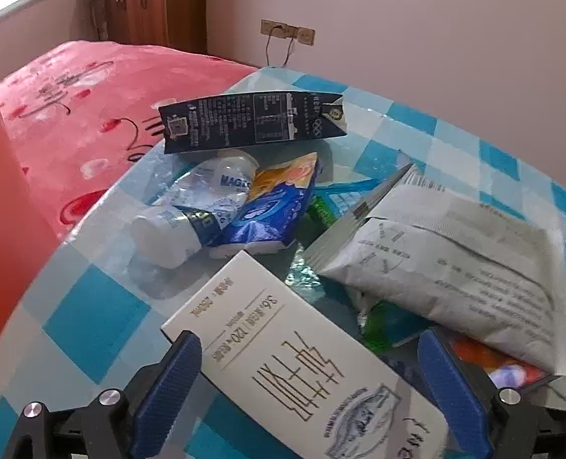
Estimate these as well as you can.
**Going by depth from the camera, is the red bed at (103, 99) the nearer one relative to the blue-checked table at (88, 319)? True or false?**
false

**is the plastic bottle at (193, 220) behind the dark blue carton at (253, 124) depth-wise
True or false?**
false

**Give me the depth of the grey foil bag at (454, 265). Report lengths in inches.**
~4.6 inches

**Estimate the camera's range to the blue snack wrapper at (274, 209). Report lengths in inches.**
~6.4 inches

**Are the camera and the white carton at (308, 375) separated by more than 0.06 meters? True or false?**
true

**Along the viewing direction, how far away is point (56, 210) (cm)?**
~35.3 centimeters

